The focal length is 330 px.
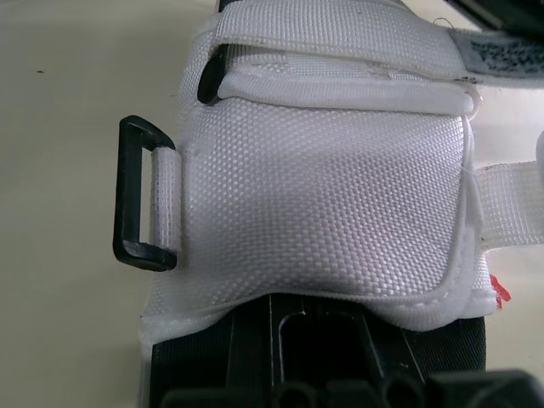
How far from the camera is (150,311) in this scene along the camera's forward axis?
3.11 inches

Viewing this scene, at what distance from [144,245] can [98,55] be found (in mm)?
153

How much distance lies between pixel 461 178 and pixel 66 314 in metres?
0.128

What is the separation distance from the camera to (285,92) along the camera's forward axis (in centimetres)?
7.5

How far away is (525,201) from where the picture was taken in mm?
82

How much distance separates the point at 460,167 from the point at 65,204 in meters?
0.137

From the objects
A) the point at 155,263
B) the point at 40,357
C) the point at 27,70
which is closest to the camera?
the point at 155,263

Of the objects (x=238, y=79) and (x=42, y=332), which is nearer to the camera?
(x=238, y=79)

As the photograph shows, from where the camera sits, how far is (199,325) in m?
0.070

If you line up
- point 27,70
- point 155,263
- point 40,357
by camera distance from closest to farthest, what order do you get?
point 155,263, point 40,357, point 27,70

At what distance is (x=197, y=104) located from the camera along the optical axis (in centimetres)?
8.2

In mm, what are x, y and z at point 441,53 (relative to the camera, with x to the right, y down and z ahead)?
(42, -36, 79)

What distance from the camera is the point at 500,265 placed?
142 mm

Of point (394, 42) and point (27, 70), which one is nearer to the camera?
point (394, 42)

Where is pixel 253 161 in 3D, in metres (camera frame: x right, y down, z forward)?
(-0.003, -0.009, 0.072)

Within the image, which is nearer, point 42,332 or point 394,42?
point 394,42

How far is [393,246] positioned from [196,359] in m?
0.048

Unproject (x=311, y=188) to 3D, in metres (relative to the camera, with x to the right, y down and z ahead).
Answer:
(0.009, -0.003, 0.068)

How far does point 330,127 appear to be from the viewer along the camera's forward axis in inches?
2.91

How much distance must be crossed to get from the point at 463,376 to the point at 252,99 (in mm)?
65

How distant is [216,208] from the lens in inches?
2.83

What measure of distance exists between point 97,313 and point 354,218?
0.317 ft

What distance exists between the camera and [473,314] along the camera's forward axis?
0.072m
